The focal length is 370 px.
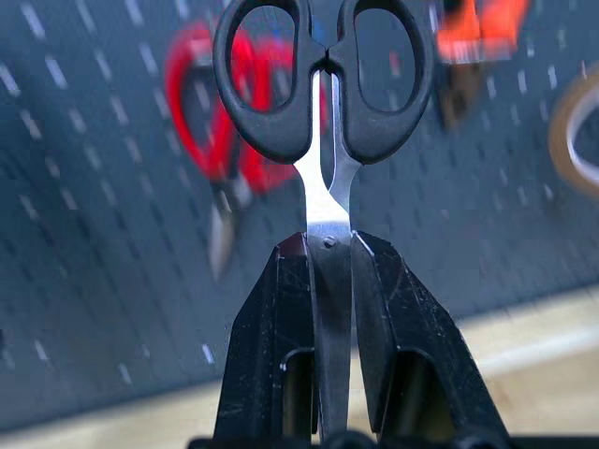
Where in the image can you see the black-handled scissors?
[323,123]

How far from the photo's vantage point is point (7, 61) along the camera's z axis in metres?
0.200

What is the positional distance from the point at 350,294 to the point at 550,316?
0.347m

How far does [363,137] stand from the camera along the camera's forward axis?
9.4 centimetres

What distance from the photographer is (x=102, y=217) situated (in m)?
0.253

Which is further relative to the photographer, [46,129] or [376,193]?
[376,193]

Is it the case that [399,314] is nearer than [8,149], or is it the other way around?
[399,314]

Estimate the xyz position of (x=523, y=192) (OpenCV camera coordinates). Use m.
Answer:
(0.192, -0.029, 0.313)

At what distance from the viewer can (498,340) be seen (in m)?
0.342

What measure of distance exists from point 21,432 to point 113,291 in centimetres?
18.2

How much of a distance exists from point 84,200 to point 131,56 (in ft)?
0.327

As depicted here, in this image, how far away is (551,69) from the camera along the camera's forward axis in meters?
0.265

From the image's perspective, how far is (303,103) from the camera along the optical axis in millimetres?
94

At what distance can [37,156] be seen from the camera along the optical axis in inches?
8.90

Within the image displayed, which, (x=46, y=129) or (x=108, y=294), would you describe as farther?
(x=108, y=294)

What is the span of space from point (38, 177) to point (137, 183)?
5.9 cm

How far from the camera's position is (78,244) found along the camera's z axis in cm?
25.9

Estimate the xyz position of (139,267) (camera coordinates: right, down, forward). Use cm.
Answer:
(-12.0, 3.1, 27.7)
